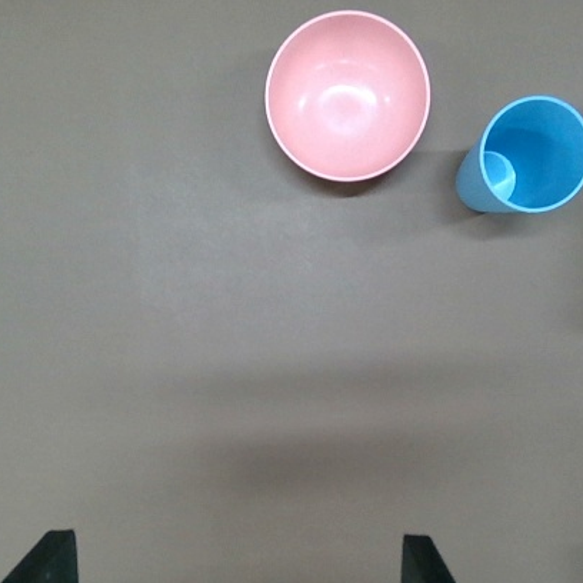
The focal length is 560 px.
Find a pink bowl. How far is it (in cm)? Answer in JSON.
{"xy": [349, 96], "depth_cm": 48.7}
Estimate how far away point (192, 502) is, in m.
0.55
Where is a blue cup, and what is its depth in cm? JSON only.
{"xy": [527, 153], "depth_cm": 47.2}
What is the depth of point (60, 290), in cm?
52.4
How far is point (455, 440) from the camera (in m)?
0.54
